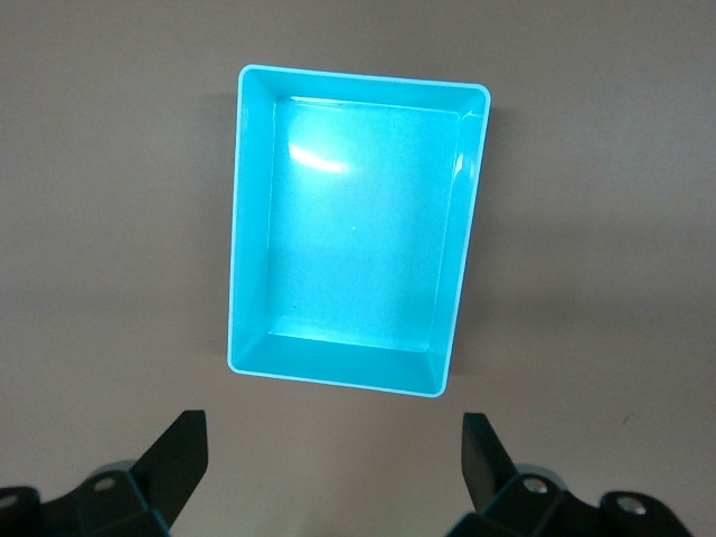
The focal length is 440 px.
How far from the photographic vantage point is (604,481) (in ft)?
1.946

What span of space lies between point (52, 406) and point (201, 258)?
12.70 inches

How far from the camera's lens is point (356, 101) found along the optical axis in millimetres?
502

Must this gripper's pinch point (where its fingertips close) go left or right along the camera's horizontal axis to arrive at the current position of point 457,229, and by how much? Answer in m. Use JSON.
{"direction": "right", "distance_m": 0.115}

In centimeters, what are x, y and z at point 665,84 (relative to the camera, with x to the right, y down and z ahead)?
(34.1, -21.3, 48.3)

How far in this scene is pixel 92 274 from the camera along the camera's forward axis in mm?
570

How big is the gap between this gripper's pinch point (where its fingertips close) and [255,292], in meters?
0.380

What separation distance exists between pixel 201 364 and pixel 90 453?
0.761 ft

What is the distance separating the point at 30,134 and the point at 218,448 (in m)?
0.477

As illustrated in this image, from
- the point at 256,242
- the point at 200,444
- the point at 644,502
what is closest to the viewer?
the point at 644,502

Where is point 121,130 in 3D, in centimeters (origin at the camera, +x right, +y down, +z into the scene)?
(-29.5, -17.5, 52.8)

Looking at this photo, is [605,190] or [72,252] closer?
[605,190]

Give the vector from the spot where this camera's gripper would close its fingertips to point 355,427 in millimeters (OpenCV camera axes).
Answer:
(2, 151, 432)

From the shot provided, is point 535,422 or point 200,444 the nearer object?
point 200,444

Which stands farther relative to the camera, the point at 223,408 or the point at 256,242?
the point at 223,408

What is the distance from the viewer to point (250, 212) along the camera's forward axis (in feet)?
1.576

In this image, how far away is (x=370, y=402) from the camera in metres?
0.586

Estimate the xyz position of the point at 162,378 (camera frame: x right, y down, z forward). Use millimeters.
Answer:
(-275, 146, 596)

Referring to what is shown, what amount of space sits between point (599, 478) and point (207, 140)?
683mm

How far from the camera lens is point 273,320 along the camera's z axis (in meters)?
0.569

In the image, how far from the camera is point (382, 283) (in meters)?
0.550

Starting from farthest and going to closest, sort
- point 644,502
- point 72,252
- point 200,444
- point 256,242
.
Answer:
point 72,252, point 256,242, point 200,444, point 644,502

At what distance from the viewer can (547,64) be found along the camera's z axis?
48.6 cm

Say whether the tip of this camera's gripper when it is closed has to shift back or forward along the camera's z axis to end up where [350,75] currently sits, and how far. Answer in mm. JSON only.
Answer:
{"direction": "forward", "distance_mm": 242}

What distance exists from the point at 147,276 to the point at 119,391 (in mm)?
175

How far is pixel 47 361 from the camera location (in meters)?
0.600

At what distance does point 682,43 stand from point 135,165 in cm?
64.8
